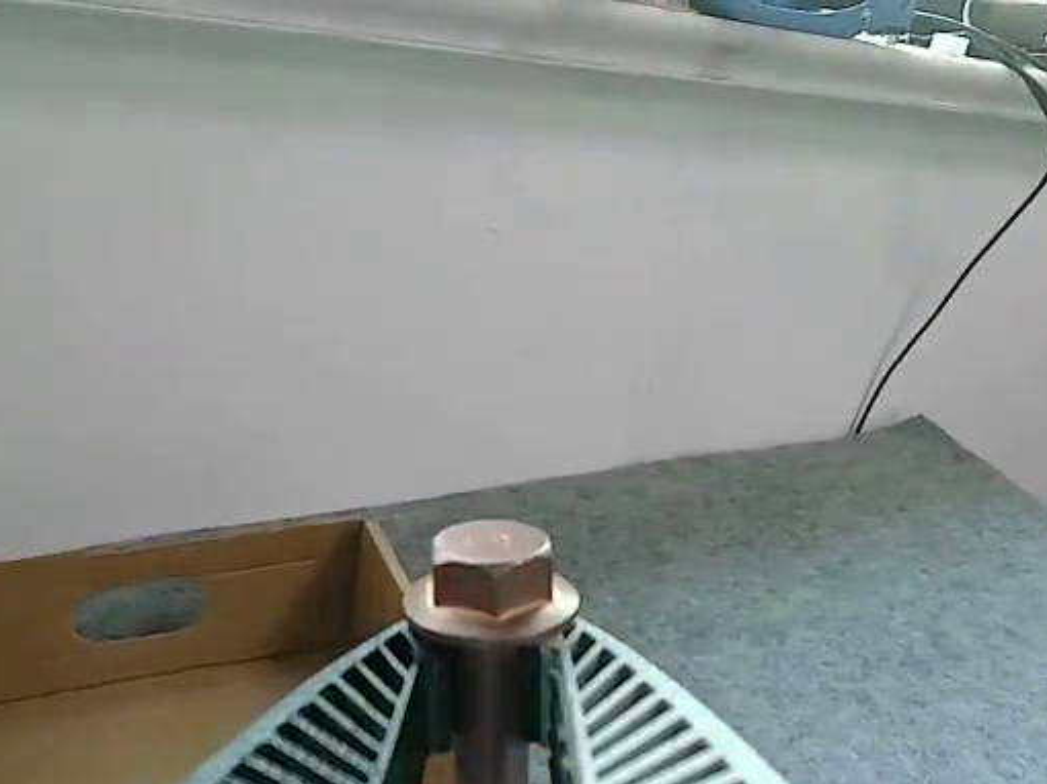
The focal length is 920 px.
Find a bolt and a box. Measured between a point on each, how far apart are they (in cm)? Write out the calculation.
Bolt: pixel (493, 565), depth ≈ 10.8 cm
Box: pixel (17, 739), depth ≈ 34.5 cm
Gap across the image ≈ 20.0 cm
Depth gap = 34.5 − 10.8 = 23.7 cm
Total distance = √(gap across the image² + depth gap²) = √(20.0² + 23.7²) = 31.0 cm
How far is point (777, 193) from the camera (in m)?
0.54
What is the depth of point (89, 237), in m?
0.37
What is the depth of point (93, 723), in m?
0.36
